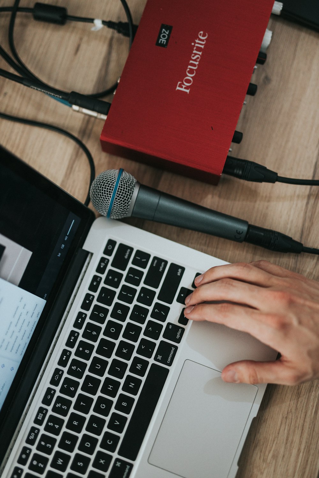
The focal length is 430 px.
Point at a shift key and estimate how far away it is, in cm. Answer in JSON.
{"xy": [170, 283], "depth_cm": 43.7}
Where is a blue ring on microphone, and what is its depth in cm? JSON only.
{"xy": [114, 192], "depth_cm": 42.5}
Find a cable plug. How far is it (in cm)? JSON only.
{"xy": [248, 170], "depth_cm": 44.9}
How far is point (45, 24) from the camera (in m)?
0.501
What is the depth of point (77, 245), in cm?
44.2
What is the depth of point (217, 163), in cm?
42.9
